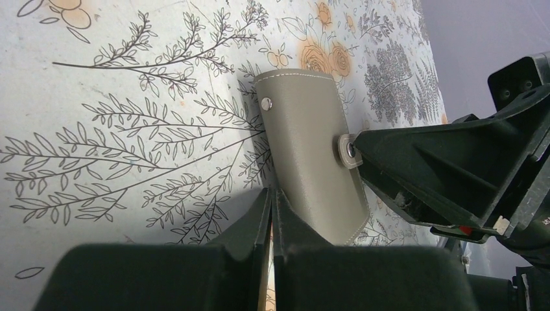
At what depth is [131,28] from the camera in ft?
0.367

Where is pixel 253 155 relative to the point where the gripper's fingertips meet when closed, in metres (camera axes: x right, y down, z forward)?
(-0.010, -0.020, 0.001)

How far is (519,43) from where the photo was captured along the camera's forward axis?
0.435m

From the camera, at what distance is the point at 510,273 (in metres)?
0.546

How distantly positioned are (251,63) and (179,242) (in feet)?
0.336

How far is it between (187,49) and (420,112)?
34.3cm

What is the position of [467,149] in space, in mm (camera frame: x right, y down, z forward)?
(116, -6, 168)

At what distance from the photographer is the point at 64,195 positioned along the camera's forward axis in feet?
0.293

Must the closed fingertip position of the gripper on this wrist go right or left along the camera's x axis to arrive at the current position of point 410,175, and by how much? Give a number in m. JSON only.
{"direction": "right", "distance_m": 0.082}

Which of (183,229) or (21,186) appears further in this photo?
(183,229)

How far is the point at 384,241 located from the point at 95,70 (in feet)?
0.797

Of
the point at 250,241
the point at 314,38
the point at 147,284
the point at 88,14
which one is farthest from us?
the point at 314,38

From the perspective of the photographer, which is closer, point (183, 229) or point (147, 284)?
point (147, 284)

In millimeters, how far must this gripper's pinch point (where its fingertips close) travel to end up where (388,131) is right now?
82

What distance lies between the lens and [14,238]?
3.14 inches

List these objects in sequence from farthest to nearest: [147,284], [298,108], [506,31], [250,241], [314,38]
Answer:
[506,31]
[314,38]
[298,108]
[250,241]
[147,284]

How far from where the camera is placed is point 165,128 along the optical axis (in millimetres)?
117

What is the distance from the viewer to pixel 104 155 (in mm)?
99

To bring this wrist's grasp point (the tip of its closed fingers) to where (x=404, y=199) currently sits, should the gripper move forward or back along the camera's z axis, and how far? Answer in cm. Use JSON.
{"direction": "forward", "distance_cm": 5.6}

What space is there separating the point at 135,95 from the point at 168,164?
3.0 centimetres

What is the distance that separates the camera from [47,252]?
85 millimetres

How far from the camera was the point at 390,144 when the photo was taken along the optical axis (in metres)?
0.169

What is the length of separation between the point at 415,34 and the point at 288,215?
0.421 meters

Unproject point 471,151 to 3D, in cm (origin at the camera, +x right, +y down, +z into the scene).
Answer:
(11.8, -0.4, 16.7)

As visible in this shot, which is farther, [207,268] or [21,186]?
[21,186]

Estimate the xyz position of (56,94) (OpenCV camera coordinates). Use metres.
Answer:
(-0.073, -0.021, 0.091)

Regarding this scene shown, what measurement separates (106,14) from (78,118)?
0.043 meters
